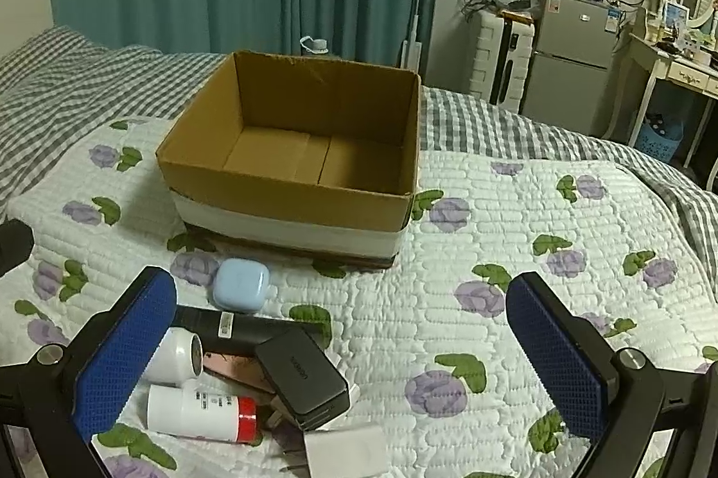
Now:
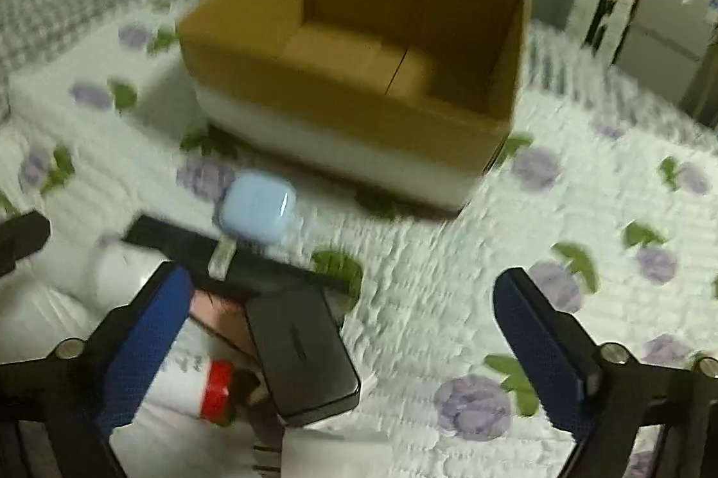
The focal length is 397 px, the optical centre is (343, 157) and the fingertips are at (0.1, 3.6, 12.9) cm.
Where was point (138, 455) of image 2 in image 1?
[201, 477]
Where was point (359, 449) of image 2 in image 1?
[361, 433]
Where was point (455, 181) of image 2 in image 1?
[385, 237]
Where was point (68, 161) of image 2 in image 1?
[80, 271]
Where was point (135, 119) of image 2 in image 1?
[124, 230]
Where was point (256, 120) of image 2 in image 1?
[224, 219]
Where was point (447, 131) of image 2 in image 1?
[372, 202]
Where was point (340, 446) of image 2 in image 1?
[346, 434]
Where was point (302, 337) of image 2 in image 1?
[300, 362]
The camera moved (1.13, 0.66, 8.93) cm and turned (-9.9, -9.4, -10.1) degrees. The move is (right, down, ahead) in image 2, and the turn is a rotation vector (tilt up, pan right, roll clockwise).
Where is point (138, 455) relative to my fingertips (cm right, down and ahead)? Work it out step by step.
In image 1: (201, 477)
Lens distortion: large, but it has little effect on this depth
Without the rotation = (201, 477) rotated by (9.9, 9.4, 10.1) degrees = (242, 346)
Disparity in y = 346 - 455 = -109 px
Pixels from centre = 346 - 157 = 189 px
Depth = (focal length × move down - pixels from centre × move ahead) / disparity = (397 × 0.66 - 189 × 8.93) / (-109) = (262.02 - 1687.77) / (-109) = -1425.75 / (-109) = 13.1 cm
Right of the camera ≈ -9.9 cm
Down from the camera ≈ 14.4 cm
From the fingertips = (right, down, depth) - fingertips = (-9.9, 14.4, 13.1) - (0.1, 3.6, 12.9) = (-10.0, 10.8, 0.2) cm
If I closed now, would that point be between the fingertips? no
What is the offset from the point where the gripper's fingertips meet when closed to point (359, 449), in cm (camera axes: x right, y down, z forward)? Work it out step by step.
In image 1: (361, 433)
Lens distortion: large, but it has little effect on this depth
Without the rotation = (361, 433) rotated by (9.9, 9.4, 10.1) degrees = (383, 348)
Disparity in y = 348 - 449 = -101 px
Pixels from centre = 348 - 157 = 191 px
Depth = (focal length × move down - pixels from centre × move ahead) / disparity = (397 × 0.66 - 191 × 8.93) / (-101) = (262.02 - 1705.63) / (-101) = -1443.61 / (-101) = 14.3 cm
Right of the camera ≈ 0.7 cm
Down from the camera ≈ 13.2 cm
From the fingertips = (right, down, depth) - fingertips = (0.7, 13.2, 14.3) - (0.1, 3.6, 12.9) = (0.6, 9.6, 1.4) cm
If I closed now, would that point be between the fingertips? no
